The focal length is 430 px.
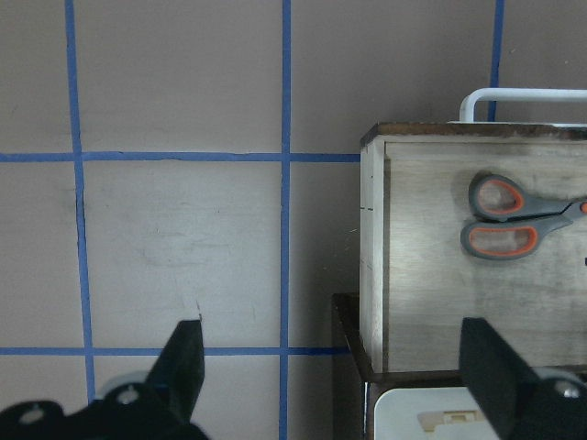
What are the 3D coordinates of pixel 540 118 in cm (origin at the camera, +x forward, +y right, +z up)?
(50.1, 28.1, 11.7)

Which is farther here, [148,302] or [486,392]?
[148,302]

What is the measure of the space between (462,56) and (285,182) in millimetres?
248

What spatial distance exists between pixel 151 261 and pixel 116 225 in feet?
0.19

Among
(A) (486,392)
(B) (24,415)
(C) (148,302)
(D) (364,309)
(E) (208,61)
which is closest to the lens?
(B) (24,415)

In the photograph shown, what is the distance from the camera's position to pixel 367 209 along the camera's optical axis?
0.37 m

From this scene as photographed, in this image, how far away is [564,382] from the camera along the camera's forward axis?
99mm

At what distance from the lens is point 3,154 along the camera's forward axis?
0.49 m

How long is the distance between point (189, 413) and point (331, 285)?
396mm

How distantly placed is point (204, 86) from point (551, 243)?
15.42 inches

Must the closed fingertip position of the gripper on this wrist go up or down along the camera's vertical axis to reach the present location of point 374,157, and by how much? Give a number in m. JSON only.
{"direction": "up", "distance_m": 0.088}

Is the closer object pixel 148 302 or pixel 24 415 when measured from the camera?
pixel 24 415

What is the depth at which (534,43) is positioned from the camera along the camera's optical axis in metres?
0.49

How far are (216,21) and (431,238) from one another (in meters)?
0.33

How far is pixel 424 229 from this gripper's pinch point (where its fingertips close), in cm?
25.7

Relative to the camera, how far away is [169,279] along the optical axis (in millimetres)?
513

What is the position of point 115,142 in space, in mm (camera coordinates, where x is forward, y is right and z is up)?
(489, -212, 87)

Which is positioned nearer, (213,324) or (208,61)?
(208,61)

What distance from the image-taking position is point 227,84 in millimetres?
484

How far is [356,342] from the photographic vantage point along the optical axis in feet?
1.24

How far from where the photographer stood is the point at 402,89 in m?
0.49

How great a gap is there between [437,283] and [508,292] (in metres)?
0.07

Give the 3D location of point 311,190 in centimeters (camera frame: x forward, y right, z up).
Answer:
(50.3, 1.2, 3.3)

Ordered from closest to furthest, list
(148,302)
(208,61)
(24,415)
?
(24,415), (208,61), (148,302)

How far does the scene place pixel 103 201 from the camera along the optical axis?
0.50 m

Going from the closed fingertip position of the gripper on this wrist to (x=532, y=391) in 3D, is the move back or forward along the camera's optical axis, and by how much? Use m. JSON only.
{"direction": "back", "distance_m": 0.056}

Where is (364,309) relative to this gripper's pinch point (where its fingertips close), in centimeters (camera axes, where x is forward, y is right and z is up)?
(22.6, 4.6, -4.3)
